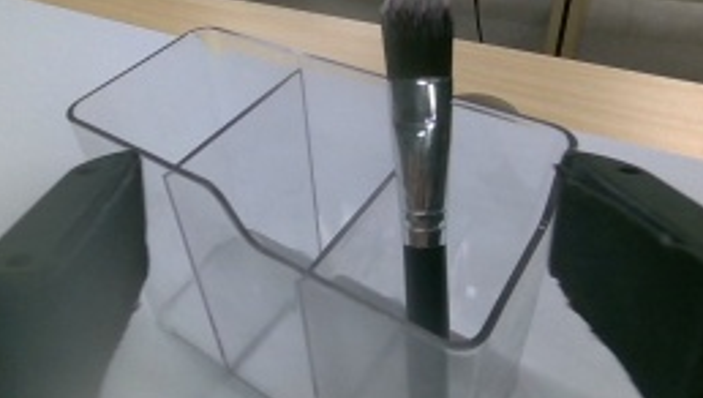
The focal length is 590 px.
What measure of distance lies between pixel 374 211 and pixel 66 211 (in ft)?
0.323

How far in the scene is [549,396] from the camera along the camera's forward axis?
0.674 ft

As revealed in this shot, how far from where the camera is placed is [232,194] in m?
0.177

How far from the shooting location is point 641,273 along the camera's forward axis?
8.3 centimetres

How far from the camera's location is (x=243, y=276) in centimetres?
15.5

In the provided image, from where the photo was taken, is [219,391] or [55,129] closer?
[219,391]

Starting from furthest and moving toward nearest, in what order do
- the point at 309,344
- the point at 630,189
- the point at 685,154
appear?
1. the point at 685,154
2. the point at 309,344
3. the point at 630,189

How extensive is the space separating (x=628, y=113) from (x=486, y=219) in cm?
21.6

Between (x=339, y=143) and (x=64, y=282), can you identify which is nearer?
(x=64, y=282)

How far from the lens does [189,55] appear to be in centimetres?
19.2

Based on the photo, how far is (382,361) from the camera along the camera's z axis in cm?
14.0

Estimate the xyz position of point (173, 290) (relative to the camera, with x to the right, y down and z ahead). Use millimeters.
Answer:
(-60, 30, 196)

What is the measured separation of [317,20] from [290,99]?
0.957 feet

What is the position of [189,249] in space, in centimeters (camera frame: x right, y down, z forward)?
(-4.6, 1.4, 16.5)

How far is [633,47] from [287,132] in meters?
1.558

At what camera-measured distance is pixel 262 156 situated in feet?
0.596

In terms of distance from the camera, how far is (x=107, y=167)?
0.088 meters

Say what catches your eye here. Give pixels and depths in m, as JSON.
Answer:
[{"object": "brush", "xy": [418, 151], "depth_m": 0.156}, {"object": "organizer", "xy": [254, 162], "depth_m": 0.179}]
